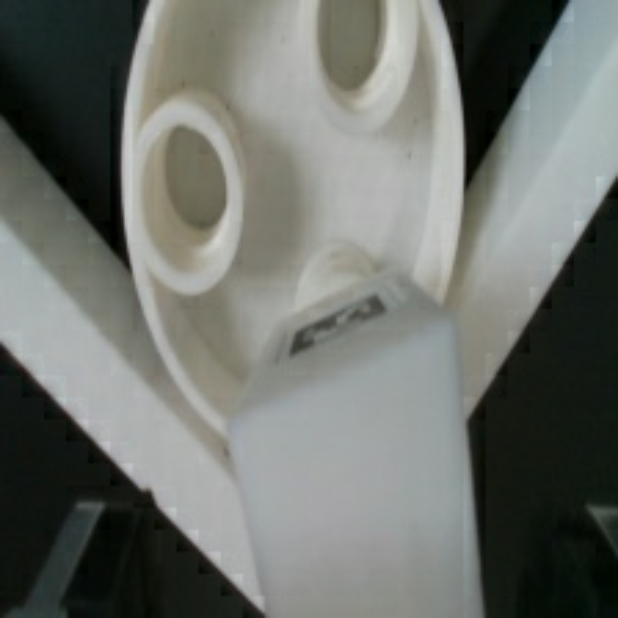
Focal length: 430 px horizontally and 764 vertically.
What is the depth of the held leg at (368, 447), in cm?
7.0
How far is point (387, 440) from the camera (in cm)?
6.9
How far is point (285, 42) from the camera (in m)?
0.147
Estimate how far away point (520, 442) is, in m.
0.195
